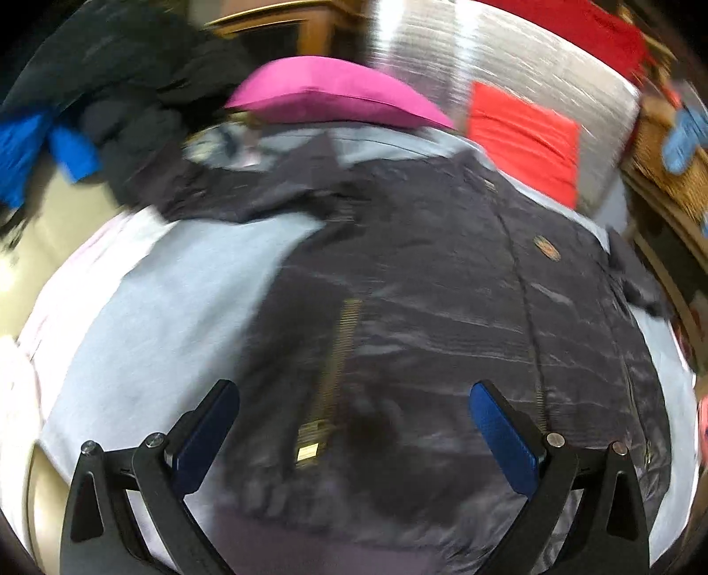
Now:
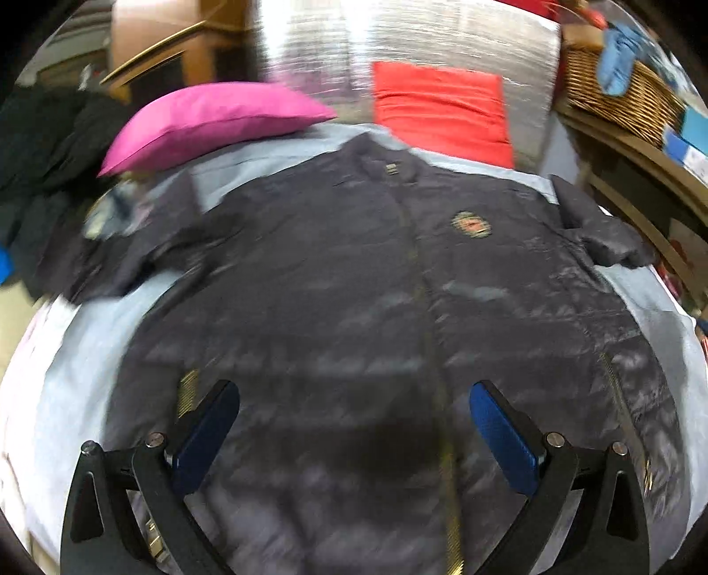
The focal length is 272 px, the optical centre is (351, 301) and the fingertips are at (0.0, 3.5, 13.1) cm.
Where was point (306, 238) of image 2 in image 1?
[432, 222]
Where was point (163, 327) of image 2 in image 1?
[324, 256]
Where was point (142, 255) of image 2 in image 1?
[298, 191]
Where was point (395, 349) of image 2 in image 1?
[505, 317]
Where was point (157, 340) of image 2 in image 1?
[319, 265]
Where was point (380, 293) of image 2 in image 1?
[491, 279]
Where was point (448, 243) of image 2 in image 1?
[533, 256]
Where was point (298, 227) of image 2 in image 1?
[424, 211]
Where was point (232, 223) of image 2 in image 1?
[371, 191]
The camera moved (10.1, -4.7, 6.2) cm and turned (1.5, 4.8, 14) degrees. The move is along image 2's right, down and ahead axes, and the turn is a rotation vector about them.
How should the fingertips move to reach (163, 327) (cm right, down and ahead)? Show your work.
In image 1: (324, 256)
Lens distortion: too large to triangulate
Depth ≈ 18.8 cm
Right of the camera ≈ -15.7 cm
Down from the camera ≈ 2.2 cm
Offset = (right, down, depth) - fingertips = (-15.7, 2.2, 18.8) - (0.0, 3.5, 13.1) = (-15.7, -1.3, 5.7) cm
Between the fingers? no
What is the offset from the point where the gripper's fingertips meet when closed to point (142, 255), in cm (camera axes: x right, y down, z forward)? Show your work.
In image 1: (298, 191)
Lens distortion: too large to triangulate
Depth ≈ 22.1 cm
Right of the camera ≈ -22.0 cm
Down from the camera ≈ -4.8 cm
Offset = (right, down, depth) - fingertips = (-22.0, -4.8, 22.1) - (0.0, 3.5, 13.1) = (-22.0, -8.3, 9.0) cm
Between the fingers? no
